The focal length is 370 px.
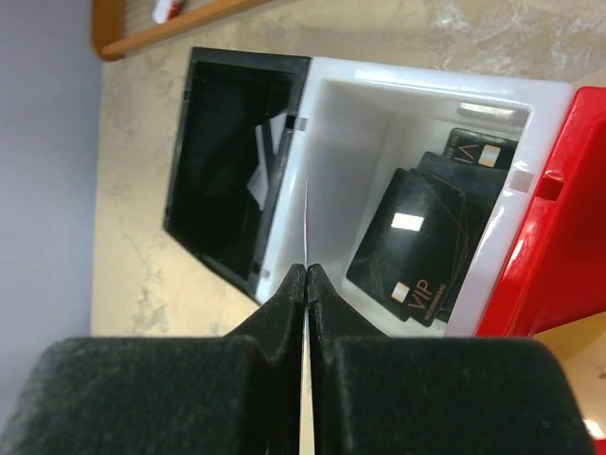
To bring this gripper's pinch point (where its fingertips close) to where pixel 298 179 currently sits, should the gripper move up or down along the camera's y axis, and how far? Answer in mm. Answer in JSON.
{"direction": "up", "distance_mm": 45}

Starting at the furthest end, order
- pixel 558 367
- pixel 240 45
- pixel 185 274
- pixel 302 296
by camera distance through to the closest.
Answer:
pixel 185 274 → pixel 240 45 → pixel 302 296 → pixel 558 367

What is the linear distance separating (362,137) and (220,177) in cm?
14.0

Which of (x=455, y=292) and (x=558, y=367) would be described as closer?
(x=558, y=367)

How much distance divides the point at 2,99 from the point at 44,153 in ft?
0.27

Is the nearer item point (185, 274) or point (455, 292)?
point (455, 292)

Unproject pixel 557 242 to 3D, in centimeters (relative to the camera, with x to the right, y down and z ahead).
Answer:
(9.0, 0.3, 13.3)

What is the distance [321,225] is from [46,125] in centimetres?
53.1

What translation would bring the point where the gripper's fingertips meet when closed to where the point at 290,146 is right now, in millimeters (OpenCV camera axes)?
(-9, -63, 56)

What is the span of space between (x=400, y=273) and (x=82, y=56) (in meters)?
0.59

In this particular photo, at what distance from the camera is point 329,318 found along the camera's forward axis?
0.297 feet

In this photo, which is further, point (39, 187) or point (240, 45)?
point (39, 187)

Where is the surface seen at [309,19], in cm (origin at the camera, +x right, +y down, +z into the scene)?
(0.0, -17.0, 29.4)

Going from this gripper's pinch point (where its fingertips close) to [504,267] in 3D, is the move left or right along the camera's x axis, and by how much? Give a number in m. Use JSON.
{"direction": "right", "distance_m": 0.074}

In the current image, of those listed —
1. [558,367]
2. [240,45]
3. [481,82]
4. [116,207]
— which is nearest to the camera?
[558,367]

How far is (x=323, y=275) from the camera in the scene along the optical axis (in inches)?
5.13

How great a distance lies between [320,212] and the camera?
225 millimetres

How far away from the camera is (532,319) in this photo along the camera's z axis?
15.2cm

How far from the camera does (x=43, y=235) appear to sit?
1.885ft

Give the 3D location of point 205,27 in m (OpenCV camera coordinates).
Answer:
(-0.108, -0.213, 0.384)

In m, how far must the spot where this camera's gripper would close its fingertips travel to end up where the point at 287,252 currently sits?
0.07

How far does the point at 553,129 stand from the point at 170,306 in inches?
16.92

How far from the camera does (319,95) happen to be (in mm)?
193

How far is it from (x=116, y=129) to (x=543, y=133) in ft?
1.80

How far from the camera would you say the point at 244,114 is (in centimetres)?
30.9

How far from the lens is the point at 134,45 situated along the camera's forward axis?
1.462ft

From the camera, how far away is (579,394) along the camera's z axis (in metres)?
0.18
